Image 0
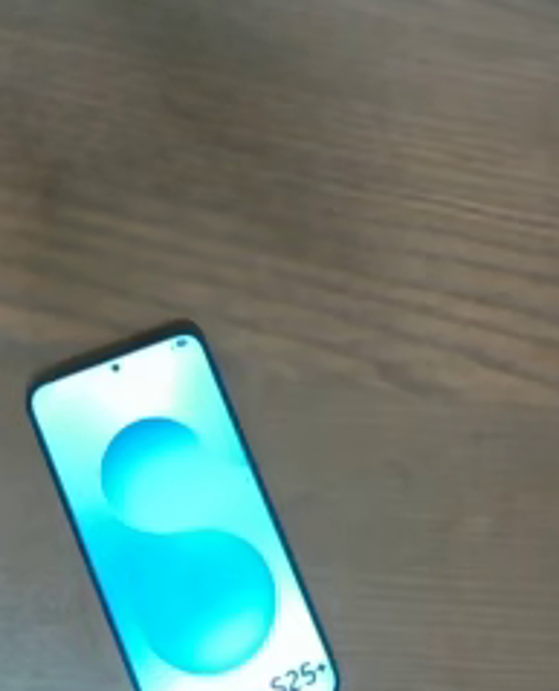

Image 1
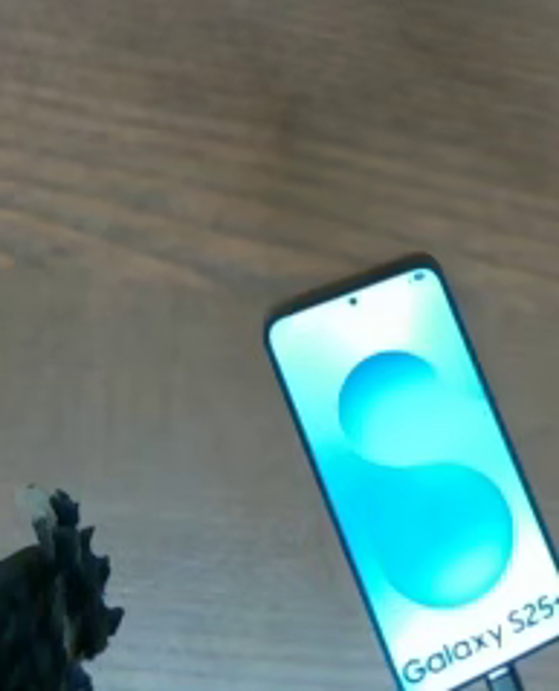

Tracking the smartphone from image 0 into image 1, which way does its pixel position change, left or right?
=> right
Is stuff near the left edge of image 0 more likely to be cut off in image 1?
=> no
